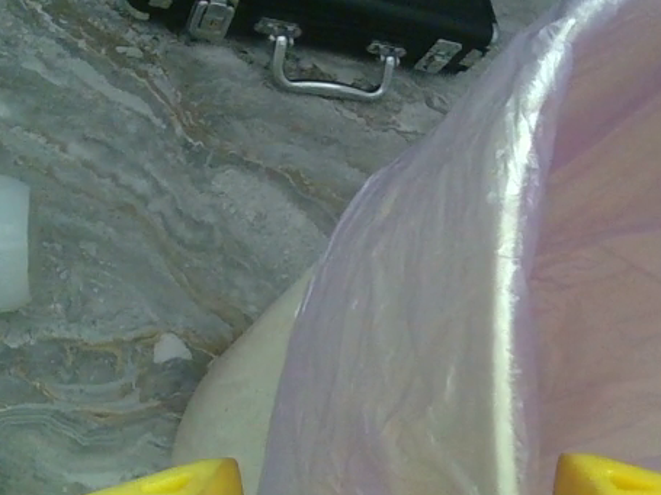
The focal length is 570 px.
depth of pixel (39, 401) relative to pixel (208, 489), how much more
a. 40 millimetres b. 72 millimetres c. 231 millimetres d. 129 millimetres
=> c
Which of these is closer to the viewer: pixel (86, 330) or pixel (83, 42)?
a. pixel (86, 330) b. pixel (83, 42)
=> a
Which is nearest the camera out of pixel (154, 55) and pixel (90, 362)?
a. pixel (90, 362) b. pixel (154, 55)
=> a
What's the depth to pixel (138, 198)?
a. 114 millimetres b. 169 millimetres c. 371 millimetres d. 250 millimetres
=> c
